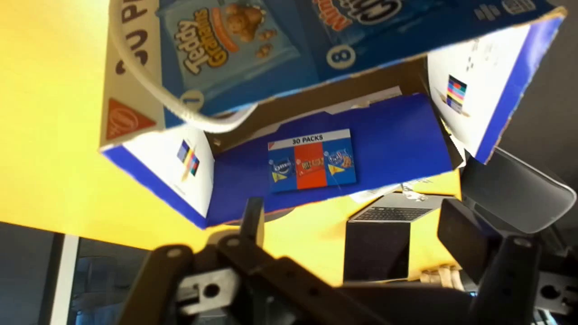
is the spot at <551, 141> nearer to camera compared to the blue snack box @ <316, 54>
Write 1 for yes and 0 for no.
0
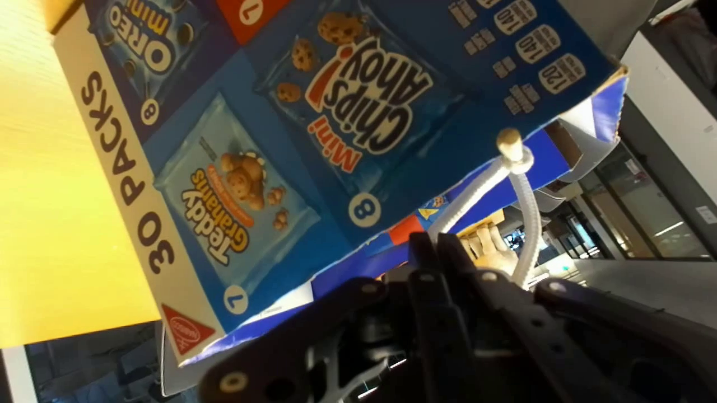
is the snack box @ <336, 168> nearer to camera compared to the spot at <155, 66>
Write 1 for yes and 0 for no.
1
